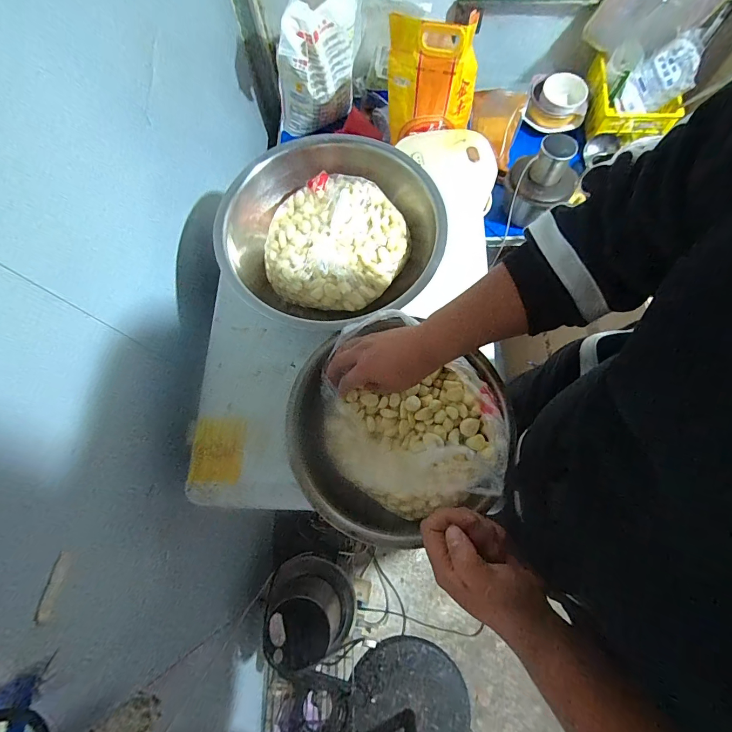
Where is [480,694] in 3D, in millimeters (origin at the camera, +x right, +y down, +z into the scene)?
(378, 1088, 1228)

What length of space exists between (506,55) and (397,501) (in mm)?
1470

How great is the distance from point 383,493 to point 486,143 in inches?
34.61

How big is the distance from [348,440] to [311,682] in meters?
1.110

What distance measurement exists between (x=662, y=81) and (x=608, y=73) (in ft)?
0.492

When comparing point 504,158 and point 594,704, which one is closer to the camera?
point 594,704

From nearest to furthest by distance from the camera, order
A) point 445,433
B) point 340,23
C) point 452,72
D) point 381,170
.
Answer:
1. point 445,433
2. point 381,170
3. point 452,72
4. point 340,23

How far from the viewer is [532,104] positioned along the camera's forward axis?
1.157 metres

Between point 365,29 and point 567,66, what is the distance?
683 mm

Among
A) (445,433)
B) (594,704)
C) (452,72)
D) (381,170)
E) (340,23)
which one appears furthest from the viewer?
(340,23)

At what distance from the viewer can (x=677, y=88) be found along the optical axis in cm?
106.3

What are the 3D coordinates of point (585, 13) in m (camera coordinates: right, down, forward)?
(0.649, -1.039, 1.093)

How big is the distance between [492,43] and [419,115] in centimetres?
55.6

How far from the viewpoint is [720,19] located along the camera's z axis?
1.060m

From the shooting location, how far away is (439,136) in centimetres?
94.6

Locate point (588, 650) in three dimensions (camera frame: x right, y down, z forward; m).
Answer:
(0.181, 0.231, 0.302)

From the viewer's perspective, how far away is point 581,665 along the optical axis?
0.298m

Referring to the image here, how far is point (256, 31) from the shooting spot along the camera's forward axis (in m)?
1.099

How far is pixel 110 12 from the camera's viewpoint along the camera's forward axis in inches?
38.49

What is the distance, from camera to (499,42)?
3.918ft

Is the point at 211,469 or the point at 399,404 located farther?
the point at 211,469

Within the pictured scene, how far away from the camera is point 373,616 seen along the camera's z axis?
126.5 centimetres

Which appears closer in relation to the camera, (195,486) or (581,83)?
(195,486)
